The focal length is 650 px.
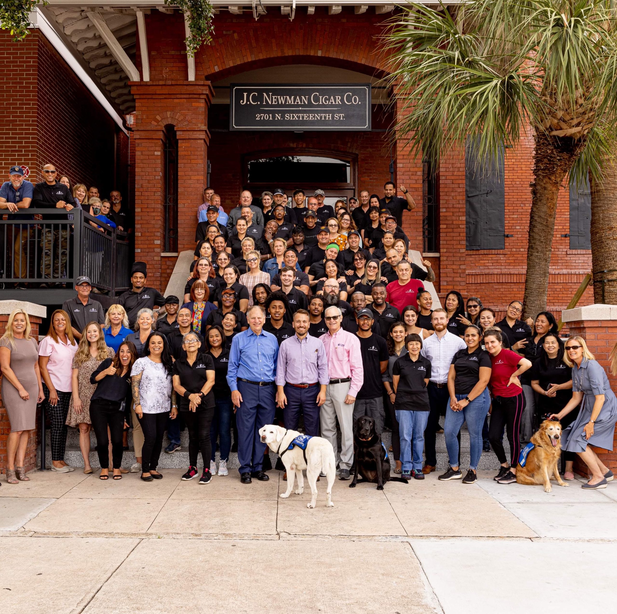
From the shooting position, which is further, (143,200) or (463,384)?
(143,200)

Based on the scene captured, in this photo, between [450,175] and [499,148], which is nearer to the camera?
[499,148]

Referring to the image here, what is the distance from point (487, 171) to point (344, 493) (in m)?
9.60

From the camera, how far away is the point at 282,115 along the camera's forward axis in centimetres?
1352

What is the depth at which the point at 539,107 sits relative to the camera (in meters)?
9.69

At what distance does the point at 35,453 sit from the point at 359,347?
428 centimetres

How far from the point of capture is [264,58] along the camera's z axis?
13.5 metres

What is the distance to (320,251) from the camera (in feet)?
35.9

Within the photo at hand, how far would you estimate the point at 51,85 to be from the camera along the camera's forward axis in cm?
1323

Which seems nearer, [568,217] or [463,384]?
[463,384]

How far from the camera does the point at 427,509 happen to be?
659 cm

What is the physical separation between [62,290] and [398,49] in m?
8.06

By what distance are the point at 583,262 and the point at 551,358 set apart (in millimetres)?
7855

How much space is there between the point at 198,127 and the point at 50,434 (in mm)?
7483

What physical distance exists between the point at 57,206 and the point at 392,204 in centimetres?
611

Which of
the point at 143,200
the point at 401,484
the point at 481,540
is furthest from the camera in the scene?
the point at 143,200

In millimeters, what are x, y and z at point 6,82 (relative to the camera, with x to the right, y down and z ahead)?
(-5744, -4273, 12445)

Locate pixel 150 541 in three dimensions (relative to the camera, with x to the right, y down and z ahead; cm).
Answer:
(-135, 200, 558)

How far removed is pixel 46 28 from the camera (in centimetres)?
1274

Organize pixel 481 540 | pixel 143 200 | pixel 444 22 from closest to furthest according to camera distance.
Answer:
pixel 481 540, pixel 444 22, pixel 143 200

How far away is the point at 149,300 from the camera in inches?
391

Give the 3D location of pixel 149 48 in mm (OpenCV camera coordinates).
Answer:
(-3231, -5260, 13305)

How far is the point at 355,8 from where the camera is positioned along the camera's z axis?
1309 cm
